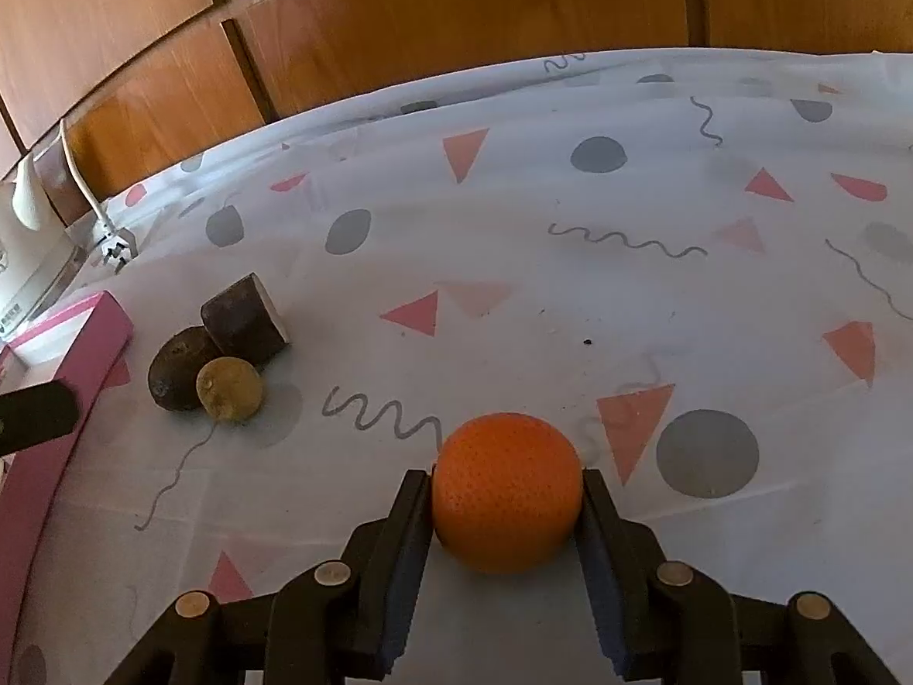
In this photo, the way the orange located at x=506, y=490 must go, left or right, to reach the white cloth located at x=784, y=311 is right.
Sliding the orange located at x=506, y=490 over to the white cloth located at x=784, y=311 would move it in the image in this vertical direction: up.
